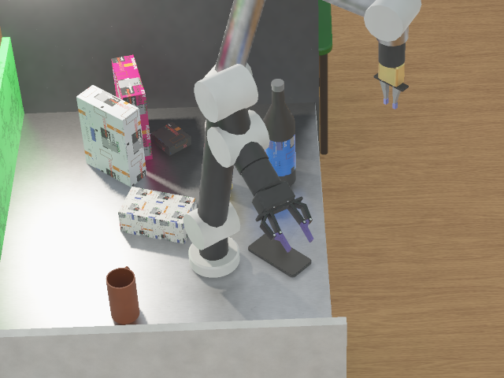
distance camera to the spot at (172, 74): 375cm
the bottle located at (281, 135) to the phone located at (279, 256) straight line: 30cm
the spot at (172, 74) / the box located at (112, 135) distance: 32cm
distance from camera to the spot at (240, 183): 359cm
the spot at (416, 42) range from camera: 551cm
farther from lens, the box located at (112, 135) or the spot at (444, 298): the spot at (444, 298)
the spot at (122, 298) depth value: 320cm
